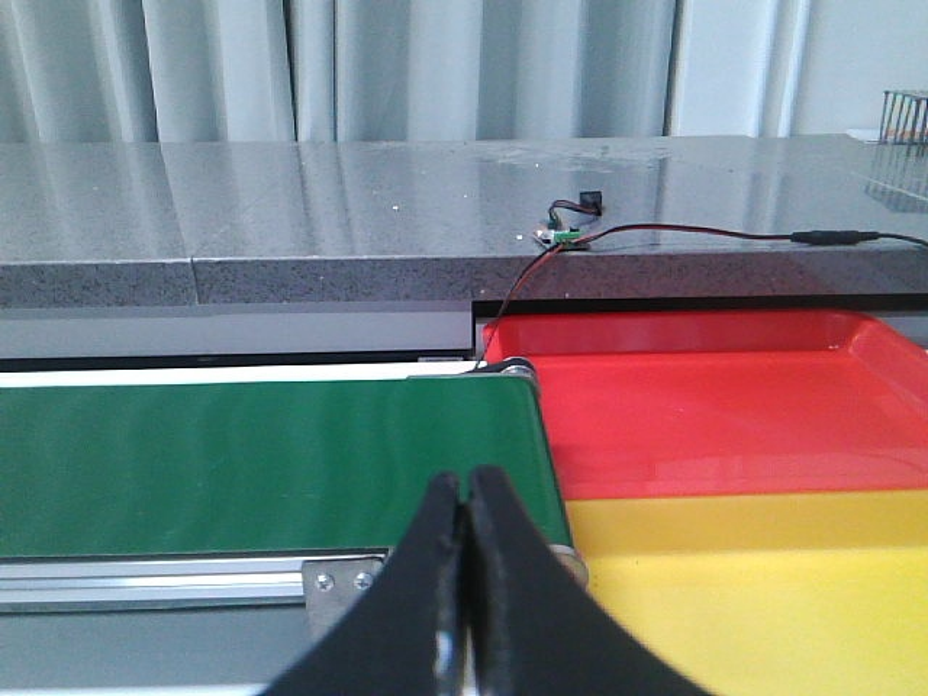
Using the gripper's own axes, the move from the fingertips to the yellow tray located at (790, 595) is 160 mm right, 177 mm down and 193 mm forward.
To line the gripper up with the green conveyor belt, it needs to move 97 mm left.
